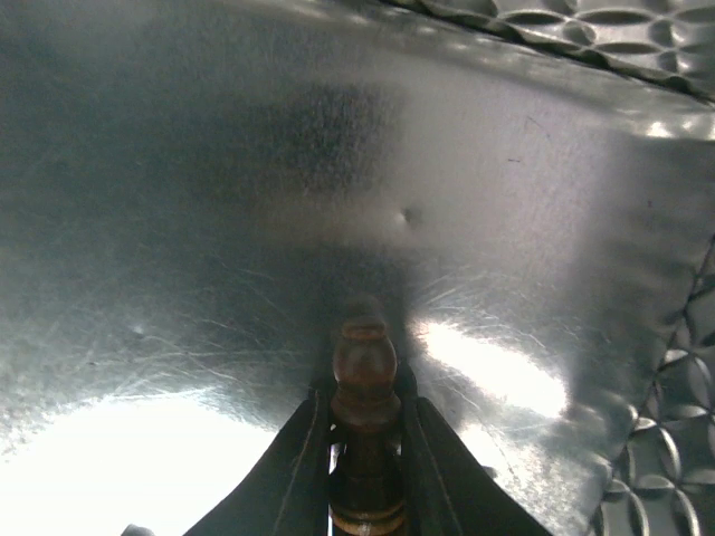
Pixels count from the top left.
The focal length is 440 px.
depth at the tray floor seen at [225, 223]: 0.087 m
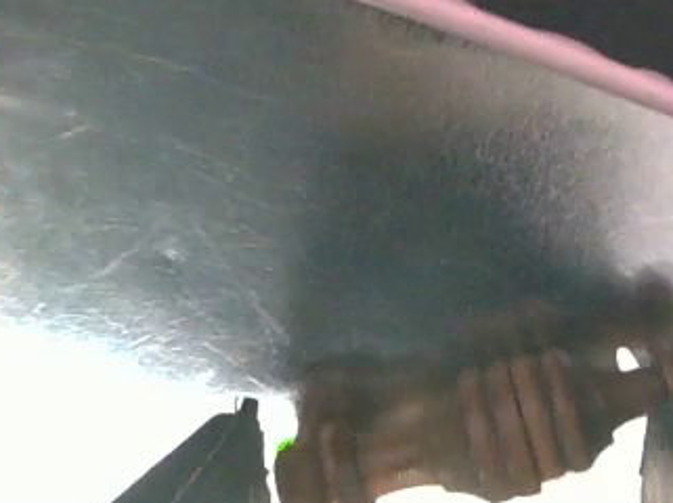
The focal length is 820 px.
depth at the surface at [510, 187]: 0.102 m
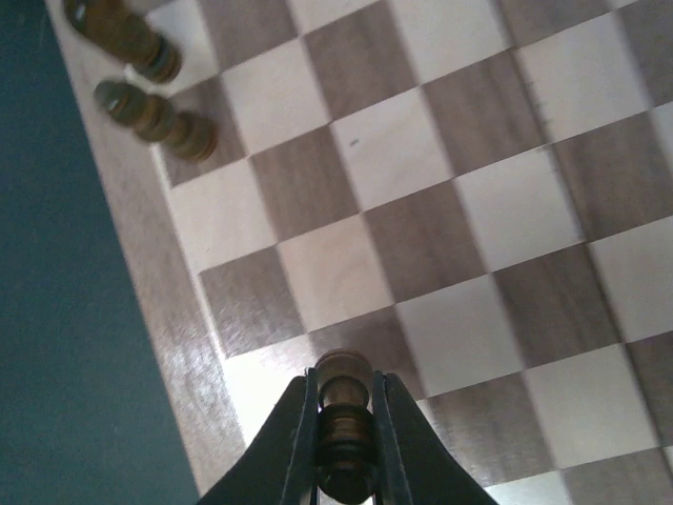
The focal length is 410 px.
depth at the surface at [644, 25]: 0.116 m
